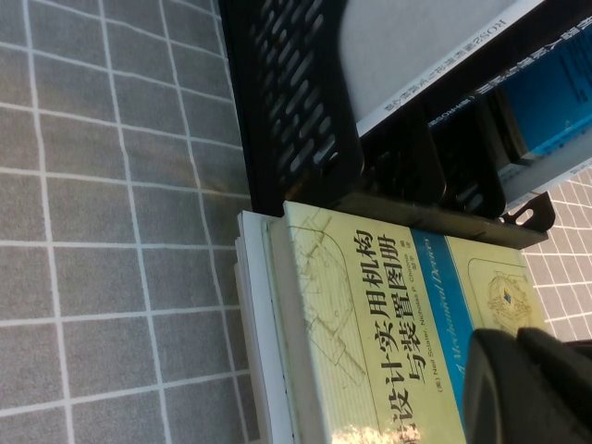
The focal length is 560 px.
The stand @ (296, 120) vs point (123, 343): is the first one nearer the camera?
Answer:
no
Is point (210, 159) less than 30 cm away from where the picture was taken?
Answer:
no
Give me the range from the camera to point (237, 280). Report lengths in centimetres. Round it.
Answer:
34
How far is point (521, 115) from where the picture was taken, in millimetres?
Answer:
447
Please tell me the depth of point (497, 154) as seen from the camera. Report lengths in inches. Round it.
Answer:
18
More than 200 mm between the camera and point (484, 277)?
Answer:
yes
